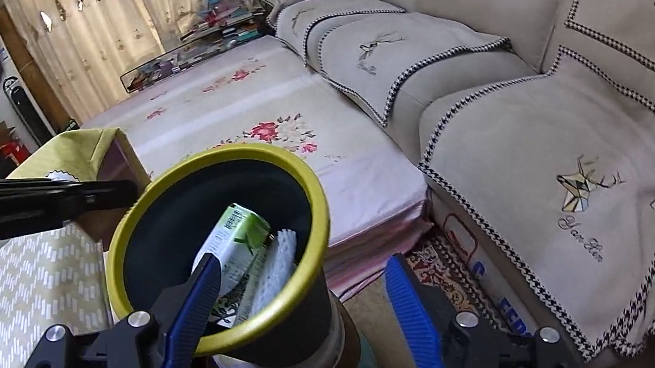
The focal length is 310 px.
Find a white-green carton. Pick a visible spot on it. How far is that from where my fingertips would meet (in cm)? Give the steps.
Where the fingertips would meet: pixel (305, 267), depth ≈ 12.9 cm
White-green carton: pixel (240, 233), depth ≈ 34.2 cm
Ahead = object depth - fingertip depth = 34.2 - 12.9 = 21.3 cm
Right of the fingertips ≈ -7.2 cm
Down from the fingertips ≈ 2.1 cm
Distance = √(ahead² + right² + down²) = √(21.3² + (-7.2)² + 2.1²) = 22.6 cm
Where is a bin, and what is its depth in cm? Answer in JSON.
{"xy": [160, 235], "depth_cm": 33.4}
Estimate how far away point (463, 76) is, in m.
0.72
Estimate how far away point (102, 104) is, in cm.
238.6
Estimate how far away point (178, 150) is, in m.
1.29
